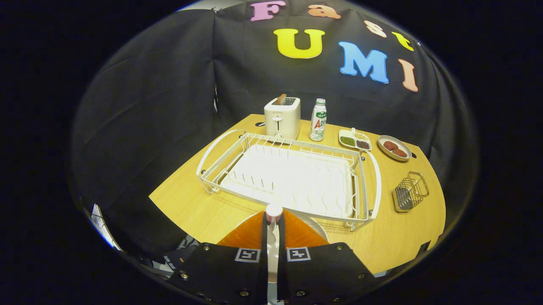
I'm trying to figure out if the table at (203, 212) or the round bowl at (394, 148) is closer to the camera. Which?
Going with the table.
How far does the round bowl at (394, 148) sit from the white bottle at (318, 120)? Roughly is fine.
15 inches
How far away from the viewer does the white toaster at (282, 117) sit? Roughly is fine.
The white toaster at (282, 117) sits about 18 inches away.
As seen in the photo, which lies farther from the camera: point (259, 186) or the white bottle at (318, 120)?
The white bottle at (318, 120) is the farther one.
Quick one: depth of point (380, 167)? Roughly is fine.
Its depth is about 15 inches.
